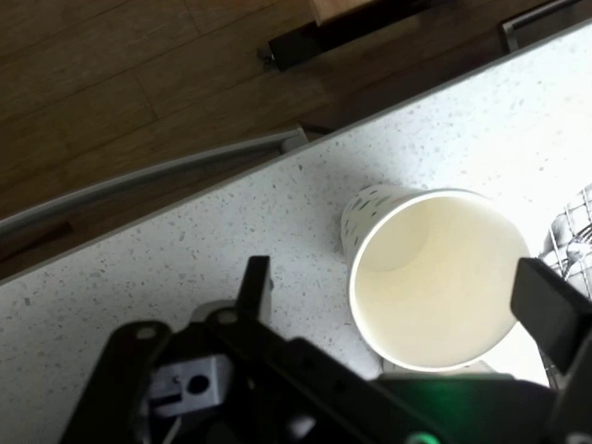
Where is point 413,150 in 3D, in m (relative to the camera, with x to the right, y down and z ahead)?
(0.079, -0.048, 0.303)

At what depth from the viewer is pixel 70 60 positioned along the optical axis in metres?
1.160

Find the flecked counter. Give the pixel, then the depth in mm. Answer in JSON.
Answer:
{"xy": [303, 234], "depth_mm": 310}

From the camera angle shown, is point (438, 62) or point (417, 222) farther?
point (438, 62)

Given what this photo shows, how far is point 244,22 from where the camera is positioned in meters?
1.163

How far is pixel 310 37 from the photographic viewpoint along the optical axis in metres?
1.033

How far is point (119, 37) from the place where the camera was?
115.4 centimetres

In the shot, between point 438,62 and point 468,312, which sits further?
point 438,62

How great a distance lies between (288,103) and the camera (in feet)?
4.004

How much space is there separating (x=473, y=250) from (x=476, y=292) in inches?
0.97

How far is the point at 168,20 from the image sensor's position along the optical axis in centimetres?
115.1

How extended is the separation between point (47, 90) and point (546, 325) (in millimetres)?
1312

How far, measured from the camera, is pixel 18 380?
32.0 cm

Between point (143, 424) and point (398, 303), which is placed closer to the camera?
point (143, 424)

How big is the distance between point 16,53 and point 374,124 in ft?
3.891

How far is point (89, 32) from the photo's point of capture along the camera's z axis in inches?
45.12

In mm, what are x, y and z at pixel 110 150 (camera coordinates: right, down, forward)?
(-495, -192, 1222)
